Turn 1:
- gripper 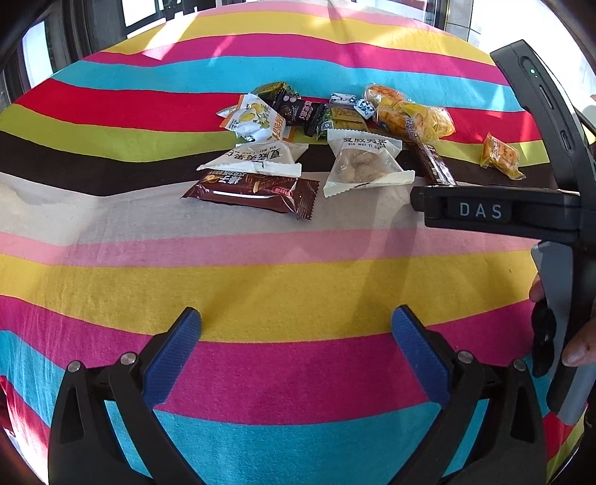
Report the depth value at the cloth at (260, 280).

About 12.6 centimetres

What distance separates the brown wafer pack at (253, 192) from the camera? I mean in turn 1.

About 14.7 centimetres

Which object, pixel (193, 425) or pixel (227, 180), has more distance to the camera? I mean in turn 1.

Pixel (227, 180)

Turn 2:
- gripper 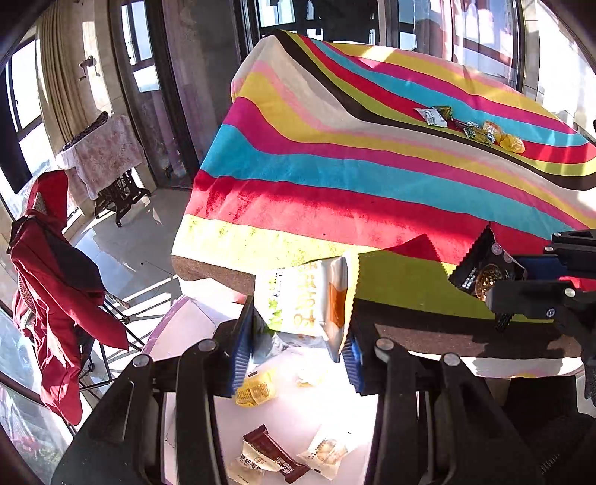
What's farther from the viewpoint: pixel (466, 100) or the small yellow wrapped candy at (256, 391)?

Pixel (466, 100)

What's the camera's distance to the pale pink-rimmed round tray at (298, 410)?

About 26.8 centimetres

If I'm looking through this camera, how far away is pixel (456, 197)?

About 19.8 centimetres

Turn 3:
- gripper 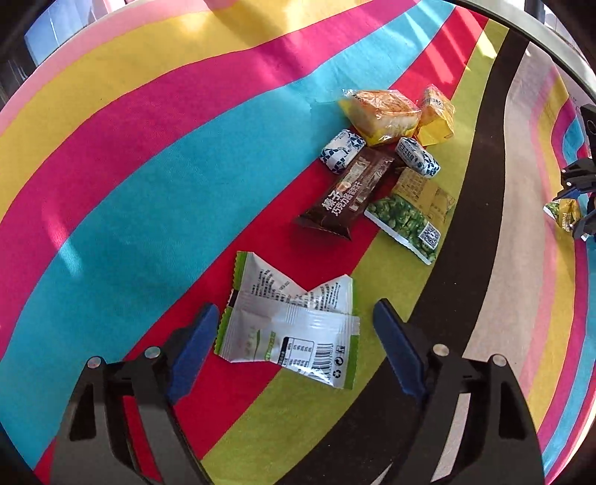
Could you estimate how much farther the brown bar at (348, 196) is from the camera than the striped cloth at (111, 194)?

About 4.9 centimetres

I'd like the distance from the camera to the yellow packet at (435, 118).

About 14.4 centimetres

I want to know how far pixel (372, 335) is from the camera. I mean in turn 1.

About 10.8 centimetres

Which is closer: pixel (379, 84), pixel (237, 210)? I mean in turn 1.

Pixel (237, 210)

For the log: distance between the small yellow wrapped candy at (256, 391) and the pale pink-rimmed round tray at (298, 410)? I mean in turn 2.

About 6.8 centimetres

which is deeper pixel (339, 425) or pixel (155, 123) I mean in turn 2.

Pixel (155, 123)

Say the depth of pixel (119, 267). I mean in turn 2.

About 112.2 centimetres

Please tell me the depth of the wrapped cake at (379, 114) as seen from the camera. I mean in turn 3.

About 13.5 centimetres

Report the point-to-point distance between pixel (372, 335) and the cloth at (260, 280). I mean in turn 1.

About 6.7 centimetres

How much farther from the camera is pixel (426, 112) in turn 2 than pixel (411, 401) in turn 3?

27.9 centimetres

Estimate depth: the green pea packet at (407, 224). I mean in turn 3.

About 11.6 centimetres

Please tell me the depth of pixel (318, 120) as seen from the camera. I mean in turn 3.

About 14.9 centimetres

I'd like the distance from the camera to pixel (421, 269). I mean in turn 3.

About 11.7 centimetres

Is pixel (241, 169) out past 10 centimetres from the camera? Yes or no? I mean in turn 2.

Yes

